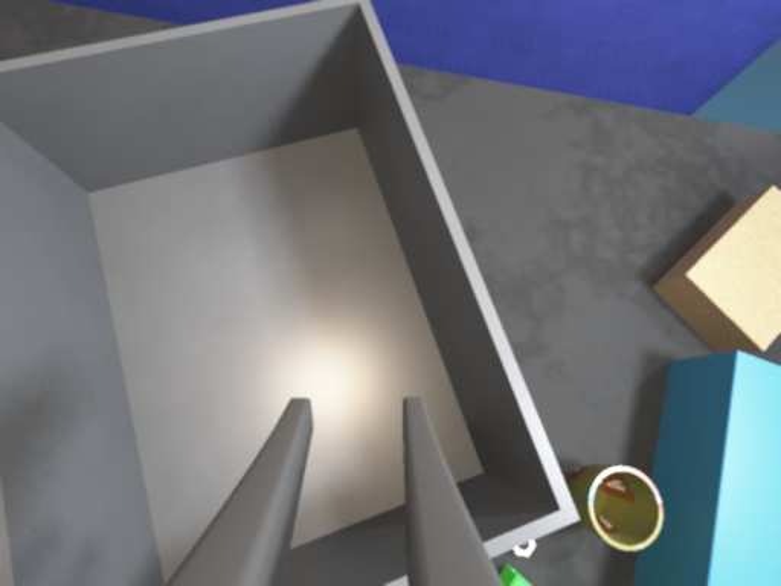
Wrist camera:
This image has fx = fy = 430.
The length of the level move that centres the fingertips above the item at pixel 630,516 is 19.5 cm.
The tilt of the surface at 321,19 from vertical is 1 deg.
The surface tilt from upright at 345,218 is 90 deg.
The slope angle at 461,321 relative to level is 90 deg.
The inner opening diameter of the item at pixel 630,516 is 4.7 cm.
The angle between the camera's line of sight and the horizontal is 74 deg.
